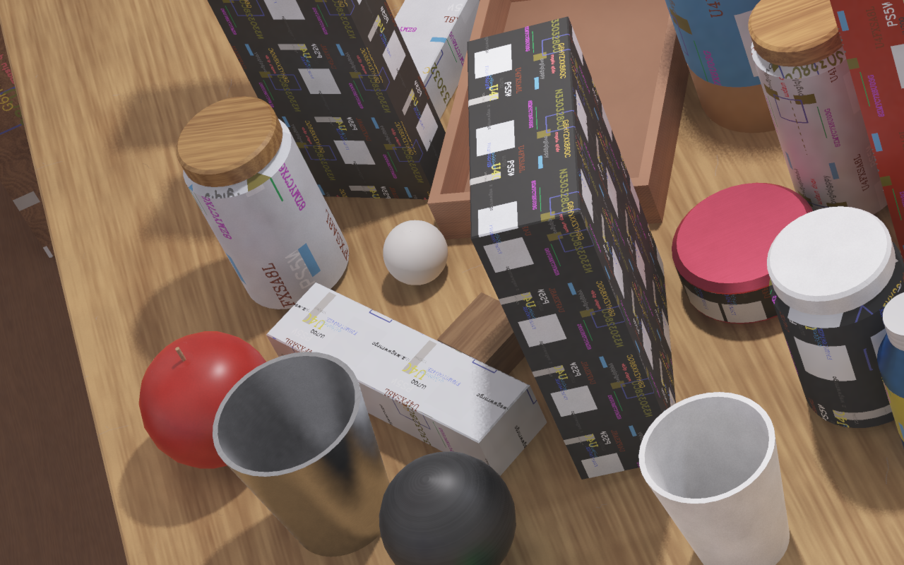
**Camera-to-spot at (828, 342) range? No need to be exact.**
1.3 m

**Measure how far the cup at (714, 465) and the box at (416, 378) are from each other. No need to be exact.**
0.2 m

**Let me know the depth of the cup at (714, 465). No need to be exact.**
1.3 m

